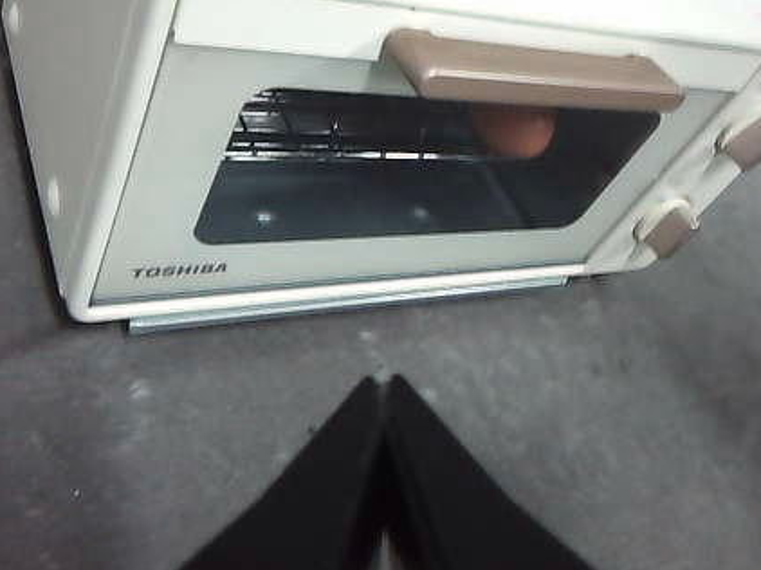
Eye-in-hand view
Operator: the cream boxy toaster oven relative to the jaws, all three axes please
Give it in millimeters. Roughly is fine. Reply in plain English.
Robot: 9 millimetres to the left, 25 millimetres up and 175 millimetres forward in the hand's frame.
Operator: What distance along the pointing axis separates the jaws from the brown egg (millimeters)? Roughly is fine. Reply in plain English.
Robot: 257 millimetres.
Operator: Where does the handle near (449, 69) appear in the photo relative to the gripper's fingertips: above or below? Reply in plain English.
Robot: The handle near (449, 69) appears above the gripper's fingertips in the photo.
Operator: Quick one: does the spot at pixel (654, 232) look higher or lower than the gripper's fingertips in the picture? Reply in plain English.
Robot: In the picture, the spot at pixel (654, 232) appears higher than the gripper's fingertips.
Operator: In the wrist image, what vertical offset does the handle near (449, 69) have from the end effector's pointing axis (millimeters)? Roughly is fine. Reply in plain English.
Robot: You need 16 millimetres up.
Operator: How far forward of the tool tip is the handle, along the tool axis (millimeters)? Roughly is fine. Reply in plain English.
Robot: Approx. 169 millimetres.
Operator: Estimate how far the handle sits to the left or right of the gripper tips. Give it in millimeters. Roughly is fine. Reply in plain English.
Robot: Just about 21 millimetres to the right.
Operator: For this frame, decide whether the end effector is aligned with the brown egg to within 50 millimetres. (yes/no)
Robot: No.
